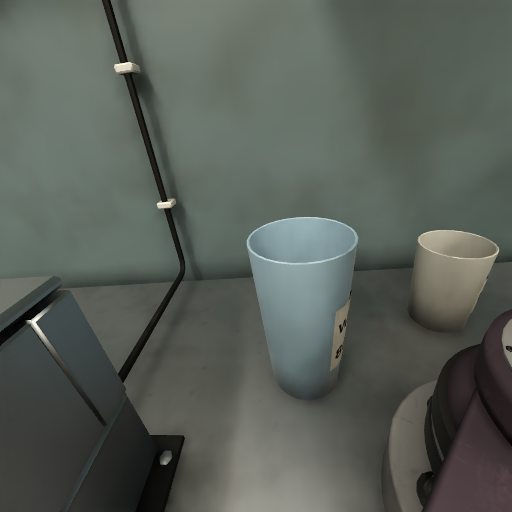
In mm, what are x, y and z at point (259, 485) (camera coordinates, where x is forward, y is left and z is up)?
(205, -3, -186)

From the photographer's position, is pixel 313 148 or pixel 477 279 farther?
pixel 313 148

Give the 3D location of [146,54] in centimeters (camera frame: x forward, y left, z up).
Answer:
(33.8, 14.6, 26.9)

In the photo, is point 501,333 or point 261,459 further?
point 261,459

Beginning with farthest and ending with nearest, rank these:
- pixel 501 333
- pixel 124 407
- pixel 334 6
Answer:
pixel 334 6 → pixel 124 407 → pixel 501 333

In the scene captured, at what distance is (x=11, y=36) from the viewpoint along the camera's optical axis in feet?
1.110

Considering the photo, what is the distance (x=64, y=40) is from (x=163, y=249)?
0.320 meters

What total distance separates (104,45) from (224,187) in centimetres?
23.8

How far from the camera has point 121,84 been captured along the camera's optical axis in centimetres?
35.6

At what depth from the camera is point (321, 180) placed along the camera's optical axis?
40.1cm

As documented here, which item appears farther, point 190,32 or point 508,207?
point 508,207

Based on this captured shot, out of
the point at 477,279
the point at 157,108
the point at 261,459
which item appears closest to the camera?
the point at 261,459

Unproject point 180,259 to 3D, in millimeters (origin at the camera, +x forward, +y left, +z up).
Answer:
(455, 136, -6)

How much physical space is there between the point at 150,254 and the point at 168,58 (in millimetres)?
314

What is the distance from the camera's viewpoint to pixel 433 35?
31.0 centimetres

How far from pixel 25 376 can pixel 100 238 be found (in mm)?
414

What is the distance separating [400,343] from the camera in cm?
30.9

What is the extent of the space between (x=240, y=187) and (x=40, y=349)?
0.339 metres

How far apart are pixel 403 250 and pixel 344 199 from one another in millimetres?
148

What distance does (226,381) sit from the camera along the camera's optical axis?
0.291 meters

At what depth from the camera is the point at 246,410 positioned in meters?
0.259

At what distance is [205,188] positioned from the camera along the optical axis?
420 mm

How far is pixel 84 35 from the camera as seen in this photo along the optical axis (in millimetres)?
332
